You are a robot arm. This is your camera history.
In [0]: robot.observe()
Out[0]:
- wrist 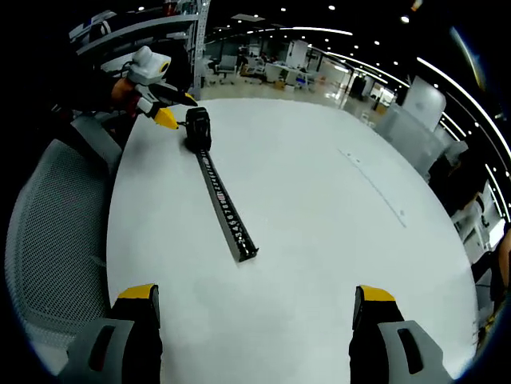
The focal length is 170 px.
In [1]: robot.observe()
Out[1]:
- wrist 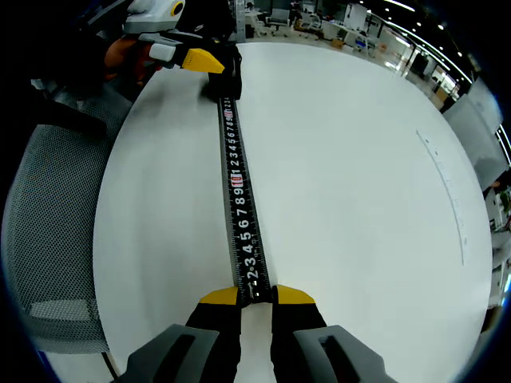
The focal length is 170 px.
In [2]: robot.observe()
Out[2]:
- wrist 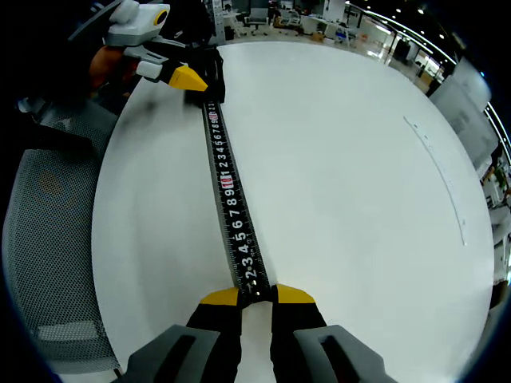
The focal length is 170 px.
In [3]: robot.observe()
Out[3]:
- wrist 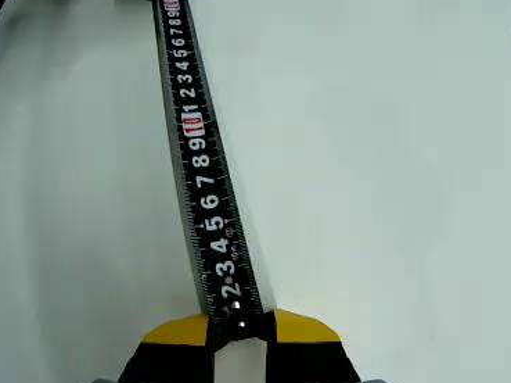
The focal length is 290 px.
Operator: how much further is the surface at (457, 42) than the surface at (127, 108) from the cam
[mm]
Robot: 32 mm
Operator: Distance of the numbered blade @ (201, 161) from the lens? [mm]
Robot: 128 mm
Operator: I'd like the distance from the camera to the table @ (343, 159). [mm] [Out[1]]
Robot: 172 mm
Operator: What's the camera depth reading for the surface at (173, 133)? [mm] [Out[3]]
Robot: 136 mm
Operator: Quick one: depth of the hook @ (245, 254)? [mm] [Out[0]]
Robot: 202 mm
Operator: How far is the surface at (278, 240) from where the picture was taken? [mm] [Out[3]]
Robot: 141 mm
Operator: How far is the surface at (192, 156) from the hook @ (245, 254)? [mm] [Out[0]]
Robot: 232 mm
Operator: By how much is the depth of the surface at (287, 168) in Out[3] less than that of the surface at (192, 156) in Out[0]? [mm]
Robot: 169 mm
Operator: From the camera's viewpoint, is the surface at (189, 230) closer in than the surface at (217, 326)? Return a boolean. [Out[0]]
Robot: false
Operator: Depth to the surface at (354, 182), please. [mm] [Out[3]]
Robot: 151 mm
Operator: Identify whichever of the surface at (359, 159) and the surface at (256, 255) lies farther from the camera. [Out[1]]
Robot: the surface at (359, 159)
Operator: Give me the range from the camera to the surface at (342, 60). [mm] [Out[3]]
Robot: 169 mm
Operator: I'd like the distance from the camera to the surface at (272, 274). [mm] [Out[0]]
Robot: 203 mm
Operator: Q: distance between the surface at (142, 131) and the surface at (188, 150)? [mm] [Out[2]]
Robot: 105 mm
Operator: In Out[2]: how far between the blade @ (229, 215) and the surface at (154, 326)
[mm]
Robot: 137 mm
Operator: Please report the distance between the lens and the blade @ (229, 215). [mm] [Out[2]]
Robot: 124 mm
